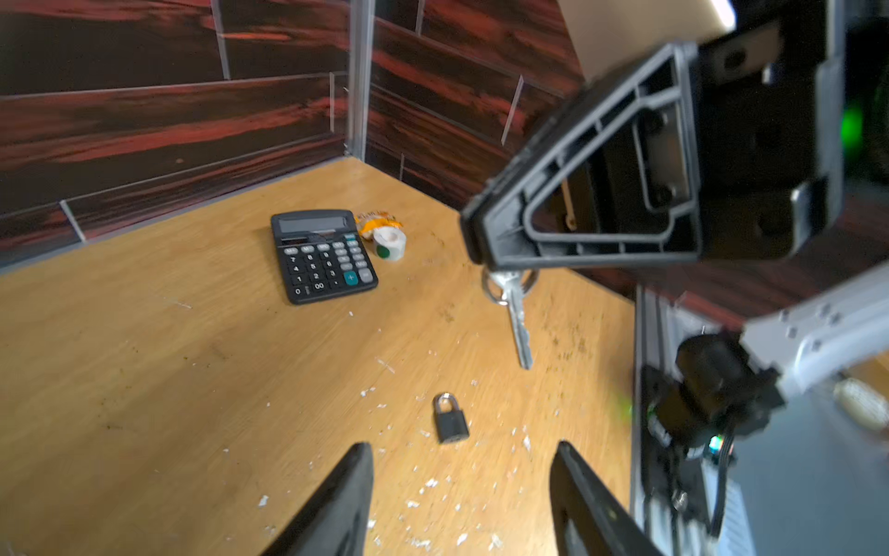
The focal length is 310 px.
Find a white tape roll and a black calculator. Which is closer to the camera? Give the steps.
White tape roll: pixel (390, 240), depth ~ 50.9 cm
Black calculator: pixel (322, 255), depth ~ 44.9 cm
Compare the depths: 44.9 < 50.9
Closer to the camera: black calculator
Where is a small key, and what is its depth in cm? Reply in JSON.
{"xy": [507, 281], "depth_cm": 9.5}
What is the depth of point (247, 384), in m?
0.322
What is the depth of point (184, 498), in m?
0.249
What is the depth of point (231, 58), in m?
0.465
